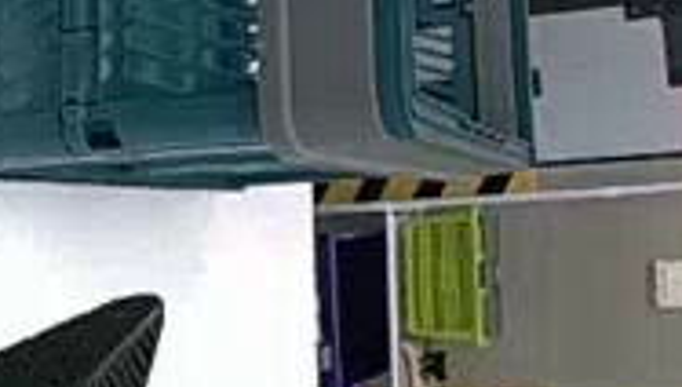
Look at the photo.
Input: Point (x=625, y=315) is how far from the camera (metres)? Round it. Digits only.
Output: 2.14
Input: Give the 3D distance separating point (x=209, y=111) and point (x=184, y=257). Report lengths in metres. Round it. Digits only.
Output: 0.28
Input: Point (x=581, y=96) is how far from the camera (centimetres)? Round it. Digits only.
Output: 223
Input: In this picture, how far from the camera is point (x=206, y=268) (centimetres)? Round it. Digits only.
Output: 59
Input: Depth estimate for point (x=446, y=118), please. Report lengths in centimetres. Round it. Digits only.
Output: 34
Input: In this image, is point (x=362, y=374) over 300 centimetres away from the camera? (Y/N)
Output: N
